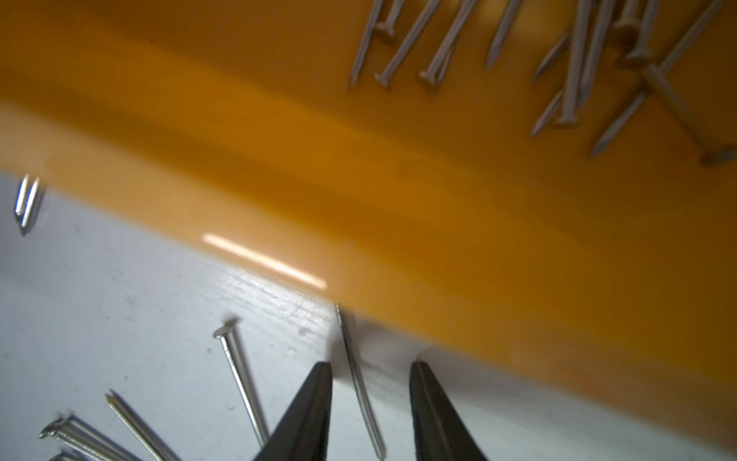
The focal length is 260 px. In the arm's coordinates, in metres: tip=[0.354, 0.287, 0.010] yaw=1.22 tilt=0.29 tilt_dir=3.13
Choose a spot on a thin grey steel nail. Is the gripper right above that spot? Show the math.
Thin grey steel nail: pixel (226, 333)
Spot straight below the gripper: (370, 374)
Error right in the picture ≈ -0.054 m
Error up in the picture ≈ 0.012 m
Picture right, in the arm's axes = (cos(yaw), sin(yaw)) = (cos(1.22), sin(1.22)) = (0.344, 0.939)
Picture up, in the arm's axes = (-sin(yaw), cos(yaw)) = (-0.939, 0.344)
Move = error right * picture right + error up * picture up = -0.054 * (0.344, 0.939) + 0.012 * (-0.939, 0.344) = (-0.030, -0.047) m
Goal = tip + move = (0.354, 0.287) + (-0.030, -0.047) = (0.324, 0.240) m
Distance to move = sqrt((-0.030)^2 + (-0.047)^2) = 0.056 m
Lined up (within 0.02 m)? 0.056 >= 0.02, so no
